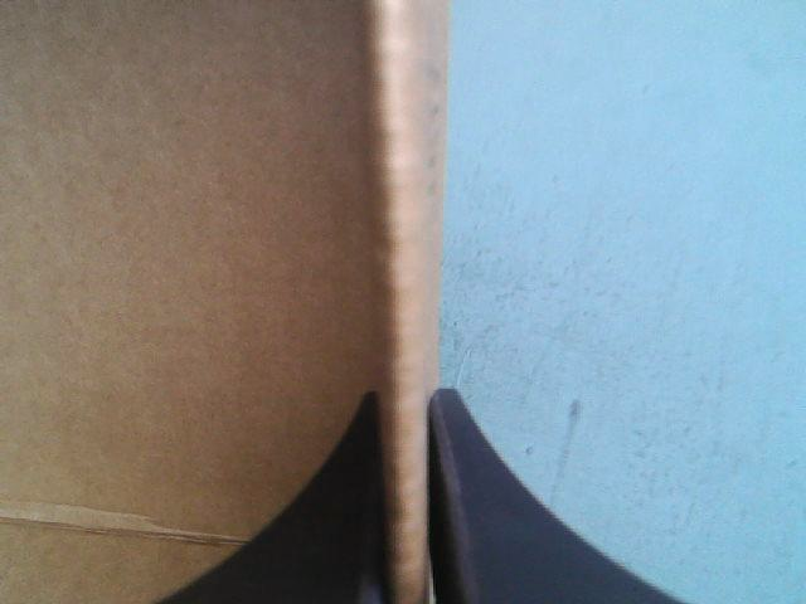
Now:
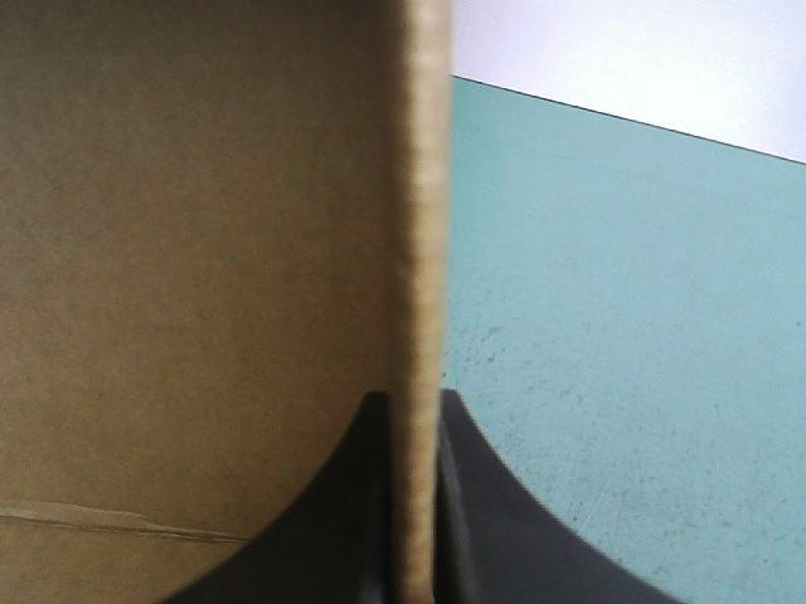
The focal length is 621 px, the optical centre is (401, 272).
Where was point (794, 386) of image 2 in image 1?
[627, 158]
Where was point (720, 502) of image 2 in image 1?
[549, 267]
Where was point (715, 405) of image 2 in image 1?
[551, 182]
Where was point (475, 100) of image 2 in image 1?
out of view
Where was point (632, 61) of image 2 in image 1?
out of view
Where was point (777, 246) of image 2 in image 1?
[627, 22]
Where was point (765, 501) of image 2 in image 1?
[589, 262]
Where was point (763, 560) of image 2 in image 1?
[583, 312]
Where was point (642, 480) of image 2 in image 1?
[479, 254]
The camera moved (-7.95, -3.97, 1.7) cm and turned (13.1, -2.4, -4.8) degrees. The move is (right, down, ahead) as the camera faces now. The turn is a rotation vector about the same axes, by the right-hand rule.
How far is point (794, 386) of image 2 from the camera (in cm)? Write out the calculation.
In image 1: (627, 158)
Lens distortion: small
With the camera's turn undone = (627, 158) rotated by (-13.1, 2.4, 4.8) degrees = (657, 321)
Disparity in x = 657 - 794 = -137 px
Pixels from centre = 657 - 401 = 256 px
Depth = (focal length * move right - pixels from centre * move ahead) / disparity = (621 * (-7.95) - 256 * 1.7) / (-137) = (-4936.95 - 435.2) / (-137) = -5372.15 / (-137) = 39.2 cm
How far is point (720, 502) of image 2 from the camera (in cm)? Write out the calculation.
In image 1: (549, 267)
Lens distortion: small
With the camera's turn undone = (549, 267) rotated by (-13.1, 2.4, 4.8) degrees = (575, 426)
Disparity in x = 575 - 720 = -145 px
Pixels from centre = 575 - 401 = 174 px
Depth = (focal length * move right - pixels from centre * move ahead) / disparity = (621 * (-7.95) - 174 * 1.7) / (-145) = (-4936.95 - 295.8) / (-145) = -5232.75 / (-145) = 36.1 cm
